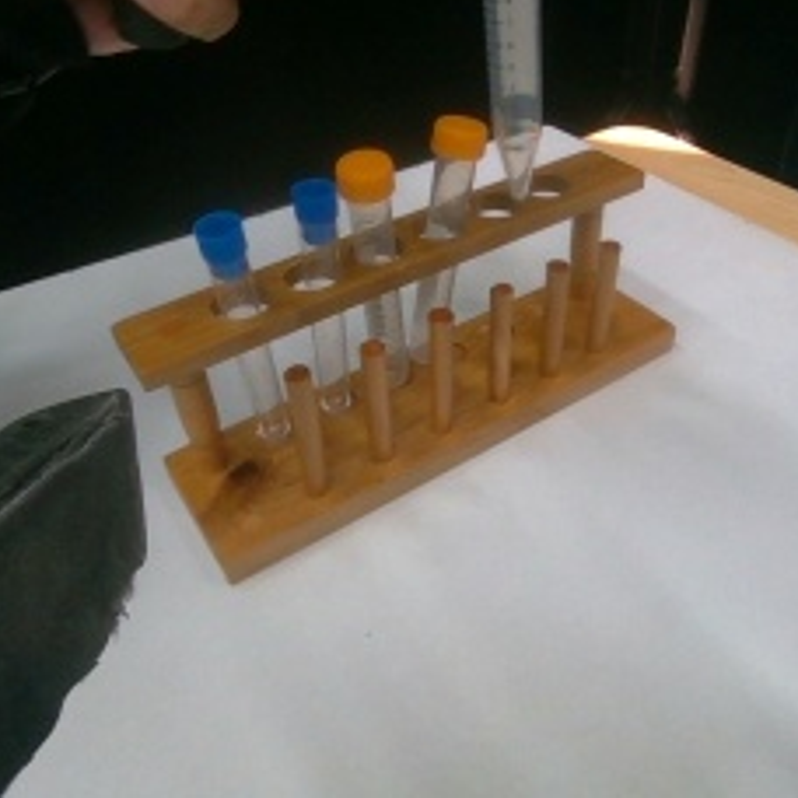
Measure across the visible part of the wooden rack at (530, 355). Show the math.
Real size ~ 20.6 cm
Edge pixels: (172, 453), (615, 278)
Apparent size = sqrt((615 - 172)**2 + (453 - 278)**2) = 476 px
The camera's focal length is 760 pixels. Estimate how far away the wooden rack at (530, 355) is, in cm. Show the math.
Distance from the camera = focal length * real size / apparent size = 760 * 20.6 / 476 = 32.9 cm
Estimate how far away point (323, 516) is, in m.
0.29
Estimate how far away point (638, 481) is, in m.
0.32
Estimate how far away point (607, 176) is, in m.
0.35
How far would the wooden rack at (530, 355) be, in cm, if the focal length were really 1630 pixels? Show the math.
Distance from the camera = focal length * real size / apparent size = 1630 * 20.6 / 476 = 70.5 cm
